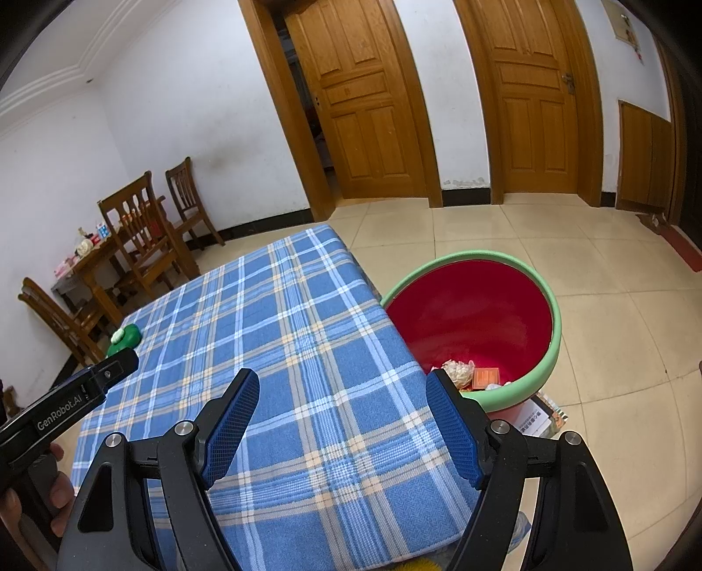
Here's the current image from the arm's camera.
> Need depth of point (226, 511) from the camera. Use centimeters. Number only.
16.2
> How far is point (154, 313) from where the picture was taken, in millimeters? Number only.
482
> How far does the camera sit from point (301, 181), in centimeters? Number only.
187.0
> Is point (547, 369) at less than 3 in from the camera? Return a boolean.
False
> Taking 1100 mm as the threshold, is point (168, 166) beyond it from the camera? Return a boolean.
True
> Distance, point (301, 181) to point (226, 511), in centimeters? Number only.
202.6
